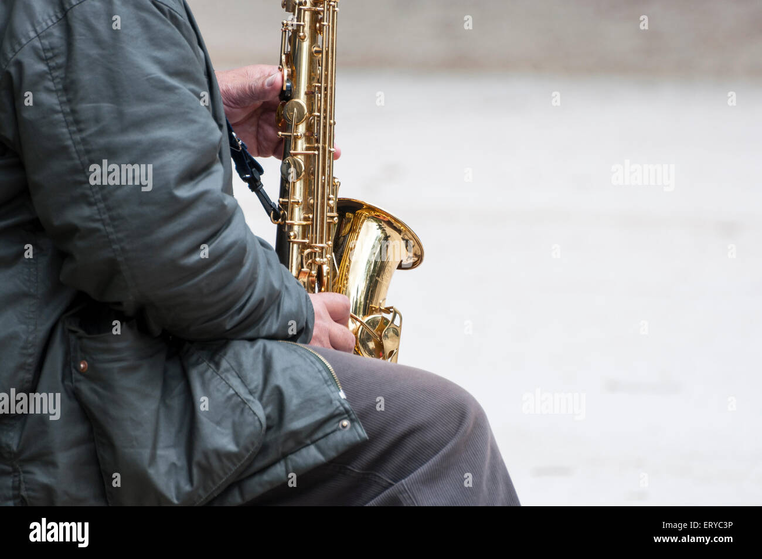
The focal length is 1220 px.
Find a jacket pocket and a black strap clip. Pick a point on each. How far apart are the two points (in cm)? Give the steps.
Jacket pocket: at (163, 416), depth ≈ 120.5 cm
Black strap clip: at (251, 174), depth ≈ 157.0 cm
Offset in the image plane ≈ 27.5 cm
Depth offset = 157.0 - 120.5 = 36.5 cm
Distance = √(offset in the image plane² + depth offset²) = √(27.5² + 36.5²) = 45.7 cm
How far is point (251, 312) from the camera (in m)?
1.23
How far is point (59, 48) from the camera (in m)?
1.13
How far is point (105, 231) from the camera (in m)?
1.13
